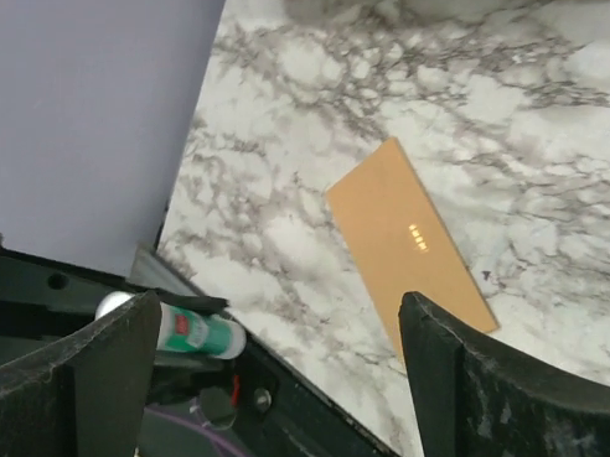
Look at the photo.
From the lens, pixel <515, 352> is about 9.3 centimetres away.
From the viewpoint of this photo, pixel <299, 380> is 60.2 centimetres away.
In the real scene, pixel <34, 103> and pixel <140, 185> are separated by 20.5 centimetres, point to point.
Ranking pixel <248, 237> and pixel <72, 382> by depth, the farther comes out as pixel <248, 237>.
